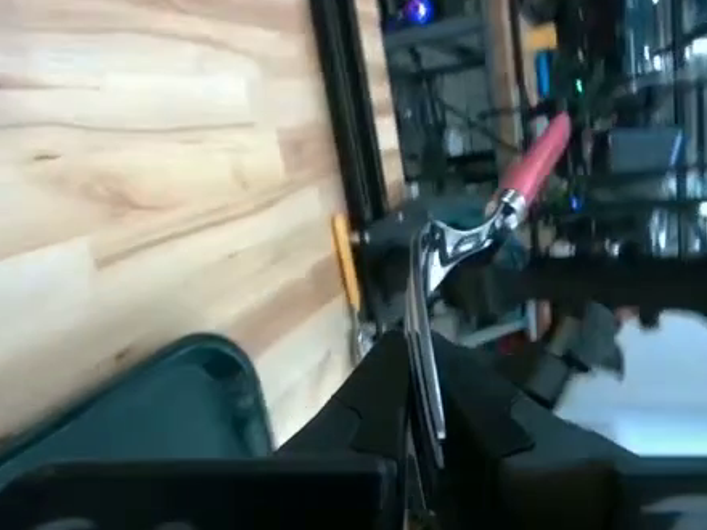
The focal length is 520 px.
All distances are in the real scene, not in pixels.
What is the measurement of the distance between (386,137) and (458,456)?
659 mm

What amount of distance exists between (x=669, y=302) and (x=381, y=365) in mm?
450

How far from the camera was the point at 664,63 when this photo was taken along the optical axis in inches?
144.94

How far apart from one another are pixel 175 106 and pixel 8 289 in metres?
0.168

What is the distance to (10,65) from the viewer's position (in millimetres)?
261

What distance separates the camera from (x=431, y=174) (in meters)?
2.922

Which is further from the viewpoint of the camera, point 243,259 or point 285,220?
point 285,220

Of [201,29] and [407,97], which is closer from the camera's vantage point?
[201,29]

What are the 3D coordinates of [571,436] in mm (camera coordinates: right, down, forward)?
(26, 21, 62)

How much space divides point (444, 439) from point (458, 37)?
2.122 m

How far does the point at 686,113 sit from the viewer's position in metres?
3.690

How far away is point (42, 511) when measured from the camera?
0.037 m

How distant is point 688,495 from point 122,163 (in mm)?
338

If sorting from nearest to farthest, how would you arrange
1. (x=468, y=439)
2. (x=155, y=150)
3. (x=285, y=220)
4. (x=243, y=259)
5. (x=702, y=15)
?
(x=468, y=439) < (x=155, y=150) < (x=243, y=259) < (x=285, y=220) < (x=702, y=15)

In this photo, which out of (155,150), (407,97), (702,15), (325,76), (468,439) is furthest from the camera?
(702,15)

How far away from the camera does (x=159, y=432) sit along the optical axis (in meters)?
0.331

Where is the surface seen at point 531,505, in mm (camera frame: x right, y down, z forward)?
(17, 23, 49)

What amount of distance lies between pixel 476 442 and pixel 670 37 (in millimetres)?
4539

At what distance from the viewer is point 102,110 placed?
1.008 feet

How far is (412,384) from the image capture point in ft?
0.275

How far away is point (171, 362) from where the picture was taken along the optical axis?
33.7 centimetres

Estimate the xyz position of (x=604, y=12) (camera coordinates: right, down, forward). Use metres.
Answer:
(1.794, -1.806, 3.650)
